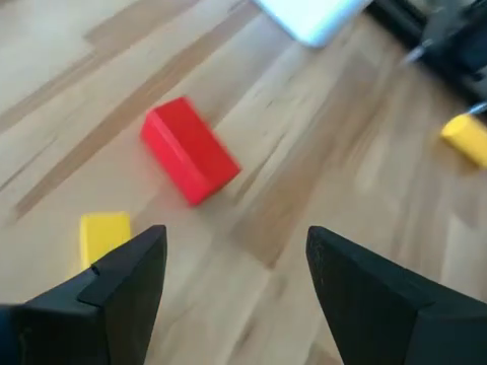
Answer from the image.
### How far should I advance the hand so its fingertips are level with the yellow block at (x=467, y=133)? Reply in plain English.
In the pointing direction, the distance still to close between the jaws and the yellow block at (x=467, y=133) is 258mm.

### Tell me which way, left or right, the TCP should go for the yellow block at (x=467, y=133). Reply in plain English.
Measured against the claw, the yellow block at (x=467, y=133) lies right.

